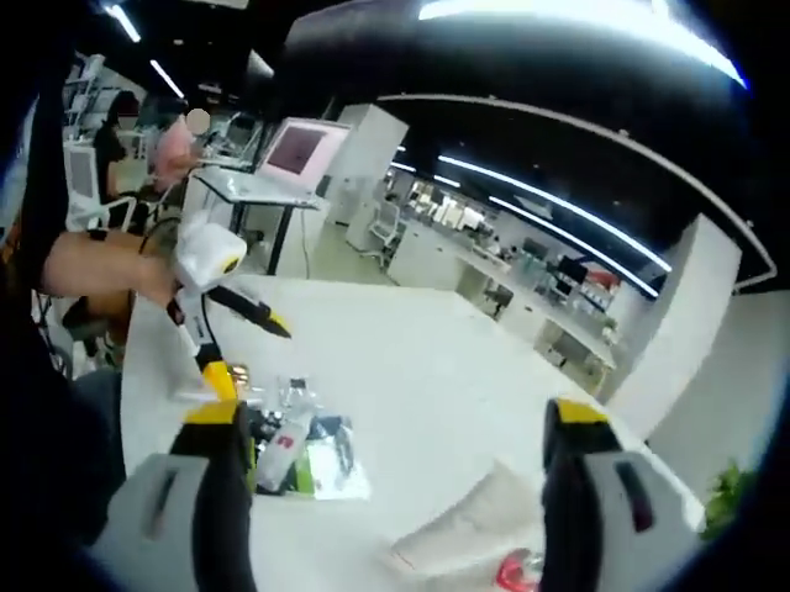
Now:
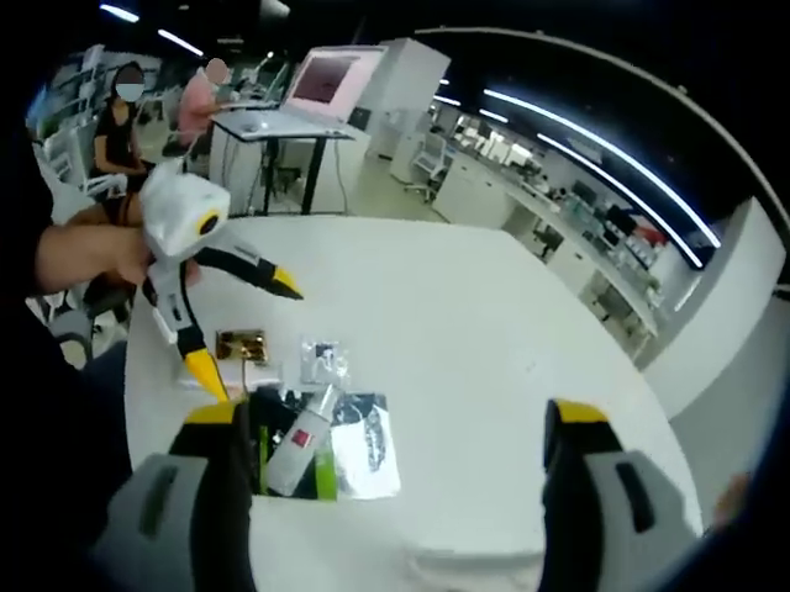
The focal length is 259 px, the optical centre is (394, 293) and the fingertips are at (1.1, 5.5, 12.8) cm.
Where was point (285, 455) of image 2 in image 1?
[271, 456]
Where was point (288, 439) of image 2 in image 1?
[273, 443]
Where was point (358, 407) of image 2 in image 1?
[328, 427]
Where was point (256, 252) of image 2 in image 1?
[256, 295]
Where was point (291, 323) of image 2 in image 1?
[271, 361]
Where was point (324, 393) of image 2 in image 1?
[303, 409]
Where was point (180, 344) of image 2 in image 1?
[201, 356]
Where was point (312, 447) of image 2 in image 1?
[293, 450]
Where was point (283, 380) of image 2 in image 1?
[265, 402]
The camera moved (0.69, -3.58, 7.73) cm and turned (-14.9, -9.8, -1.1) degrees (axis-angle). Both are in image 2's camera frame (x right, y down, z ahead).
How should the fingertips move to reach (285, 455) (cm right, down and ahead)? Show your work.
Match in image 1: (271, 456)
Lens distortion: significant, but it mostly cancels in the depth
Without the rotation = (271, 456) rotated by (14.9, 9.8, 1.1) degrees = (330, 366)
Shift in y = 366 - 455 = -89 px
Pixels from centre = 366 - 293 = 73 px
Depth = (focal length * move down - pixels from centre * move ahead) / shift = (259 * (-3.58) - 73 * 7.73) / (-89) = (-927.22 - 564.29) / (-89) = -1491.51 / (-89) = 16.8 cm
Right of the camera ≈ -8.9 cm
Down from the camera ≈ 13.3 cm
Offset = (right, down, depth) - fingertips = (-8.9, 13.3, 16.8) - (1.1, 5.5, 12.8) = (-10.0, 7.8, 4.0) cm
Between the fingers? no
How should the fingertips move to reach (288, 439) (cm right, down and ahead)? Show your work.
Match in image 1: (273, 443)
Lens distortion: significant, but it mostly cancels in the depth
Without the rotation = (273, 443) rotated by (14.9, 9.8, 1.1) degrees = (331, 356)
Shift in y = 356 - 439 = -83 px
Pixels from centre = 356 - 293 = 63 px
Depth = (focal length * move down - pixels from centre * move ahead) / shift = (259 * (-3.58) - 63 * 7.73) / (-83) = (-927.22 - 486.99) / (-83) = -1414.21 / (-83) = 17.0 cm
Right of the camera ≈ -8.4 cm
Down from the camera ≈ 11.7 cm
Offset = (right, down, depth) - fingertips = (-8.4, 11.7, 17.0) - (1.1, 5.5, 12.8) = (-9.5, 6.2, 4.2) cm
Between the fingers? no
